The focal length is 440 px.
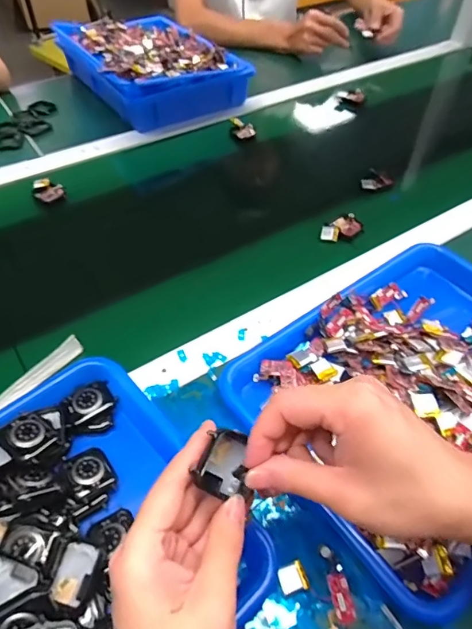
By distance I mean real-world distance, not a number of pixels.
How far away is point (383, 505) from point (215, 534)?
0.092 metres

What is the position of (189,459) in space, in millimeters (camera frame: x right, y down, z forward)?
(-26, 82, 248)

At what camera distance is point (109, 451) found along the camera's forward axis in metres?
0.385

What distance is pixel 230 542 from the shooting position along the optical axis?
0.788 feet

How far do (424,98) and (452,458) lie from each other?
1169 mm

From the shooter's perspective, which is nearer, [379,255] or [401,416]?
[401,416]

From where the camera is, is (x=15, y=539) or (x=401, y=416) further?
(x=15, y=539)

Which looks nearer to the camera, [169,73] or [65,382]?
[65,382]

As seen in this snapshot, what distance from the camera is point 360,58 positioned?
0.988 metres

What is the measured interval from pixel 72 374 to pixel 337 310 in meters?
0.265

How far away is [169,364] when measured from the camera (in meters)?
0.442

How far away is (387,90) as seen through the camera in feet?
3.830

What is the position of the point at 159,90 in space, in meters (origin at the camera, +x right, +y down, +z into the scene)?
(-0.121, -0.354, 0.695)

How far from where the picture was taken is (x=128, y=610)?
20.8 cm

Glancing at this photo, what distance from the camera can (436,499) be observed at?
8.37 inches

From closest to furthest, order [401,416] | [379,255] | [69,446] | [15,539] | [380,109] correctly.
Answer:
[401,416] < [15,539] < [69,446] < [379,255] < [380,109]

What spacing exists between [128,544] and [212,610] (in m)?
0.052

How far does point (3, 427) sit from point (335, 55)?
1043 millimetres

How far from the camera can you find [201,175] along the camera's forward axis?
124.7cm

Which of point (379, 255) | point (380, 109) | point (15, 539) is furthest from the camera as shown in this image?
point (380, 109)

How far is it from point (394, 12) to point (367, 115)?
34.7 cm

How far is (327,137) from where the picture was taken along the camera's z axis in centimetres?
142.2

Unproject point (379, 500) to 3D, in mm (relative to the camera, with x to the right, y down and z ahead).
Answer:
(74, 95, 225)
